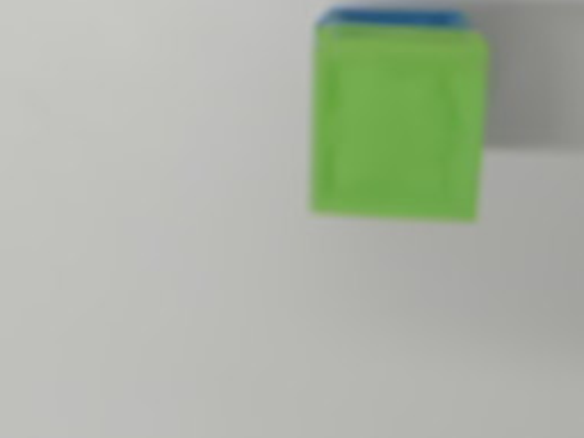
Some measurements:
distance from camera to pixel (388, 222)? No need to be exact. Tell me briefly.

It's 47 cm away.

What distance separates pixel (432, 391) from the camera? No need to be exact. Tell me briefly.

Somewhere near 49 cm.

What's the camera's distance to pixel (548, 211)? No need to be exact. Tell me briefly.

Close to 47 cm.

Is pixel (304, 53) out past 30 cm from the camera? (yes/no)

Yes.

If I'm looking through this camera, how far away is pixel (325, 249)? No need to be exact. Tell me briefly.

Estimated at 48 cm.

